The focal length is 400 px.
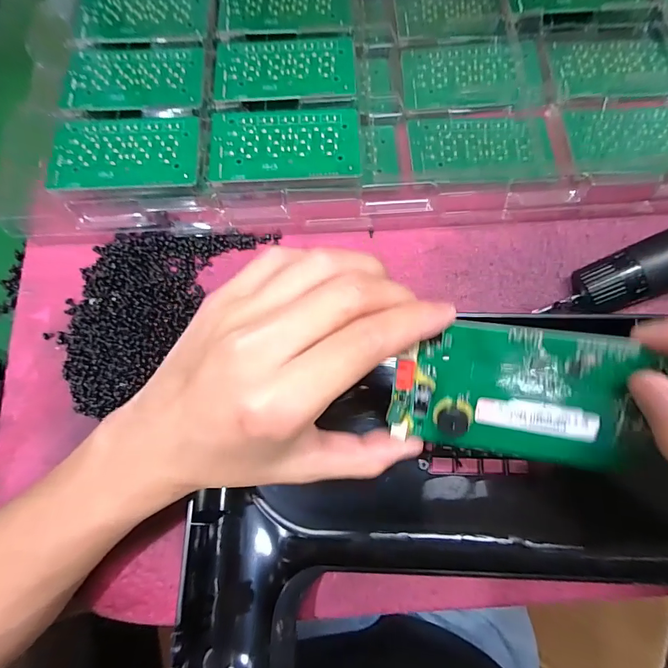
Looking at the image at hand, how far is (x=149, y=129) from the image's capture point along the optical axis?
0.289m

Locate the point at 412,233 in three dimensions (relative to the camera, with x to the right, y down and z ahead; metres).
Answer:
(0.058, -0.074, 0.290)

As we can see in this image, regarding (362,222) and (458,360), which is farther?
(362,222)

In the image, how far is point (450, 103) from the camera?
1.006 ft

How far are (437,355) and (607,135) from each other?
0.252m

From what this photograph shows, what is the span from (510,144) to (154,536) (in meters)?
0.365

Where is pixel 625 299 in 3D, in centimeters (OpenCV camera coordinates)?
(18.2, -2.2, 24.7)

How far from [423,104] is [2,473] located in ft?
1.298

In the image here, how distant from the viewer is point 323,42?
12.17 inches

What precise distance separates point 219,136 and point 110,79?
104 millimetres

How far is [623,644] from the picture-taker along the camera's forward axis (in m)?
0.467

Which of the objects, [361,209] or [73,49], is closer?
[361,209]

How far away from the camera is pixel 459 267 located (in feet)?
0.926

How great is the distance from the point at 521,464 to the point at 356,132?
0.253 m

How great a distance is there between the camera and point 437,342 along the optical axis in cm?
17.1

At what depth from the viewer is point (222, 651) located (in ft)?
0.714

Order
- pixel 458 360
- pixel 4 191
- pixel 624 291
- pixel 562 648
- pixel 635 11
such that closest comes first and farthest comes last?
1. pixel 458 360
2. pixel 624 291
3. pixel 4 191
4. pixel 635 11
5. pixel 562 648

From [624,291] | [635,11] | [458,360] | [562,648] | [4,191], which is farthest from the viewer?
[562,648]

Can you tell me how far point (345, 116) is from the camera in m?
0.290

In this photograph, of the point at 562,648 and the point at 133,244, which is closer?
the point at 133,244

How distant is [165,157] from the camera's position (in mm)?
283

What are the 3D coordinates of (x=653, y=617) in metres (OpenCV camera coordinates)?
(0.369, 0.327, 0.456)

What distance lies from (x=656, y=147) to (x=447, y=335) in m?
0.261
